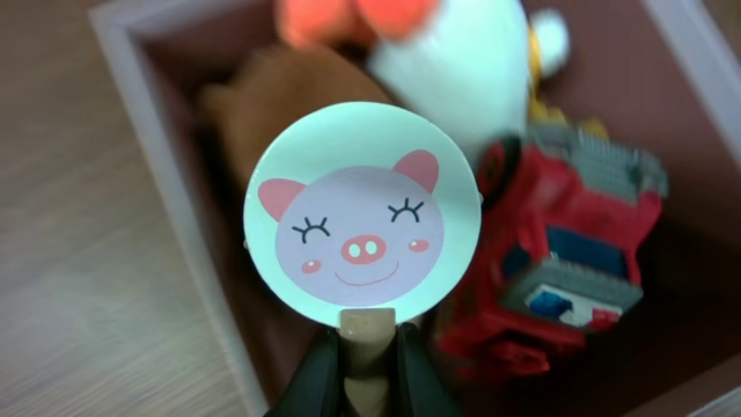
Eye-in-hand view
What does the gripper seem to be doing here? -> Holding a disc above a box
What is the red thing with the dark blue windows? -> It looks like a red toy vehicle.
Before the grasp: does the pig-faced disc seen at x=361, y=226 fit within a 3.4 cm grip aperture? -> No
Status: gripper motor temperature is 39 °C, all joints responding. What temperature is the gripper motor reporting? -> The gripper motor is at 39 °C.
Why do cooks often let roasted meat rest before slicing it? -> Resting helps the meat hold on to more of its juices when it is cut.
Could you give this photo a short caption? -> Smiling pig disc above a toy box
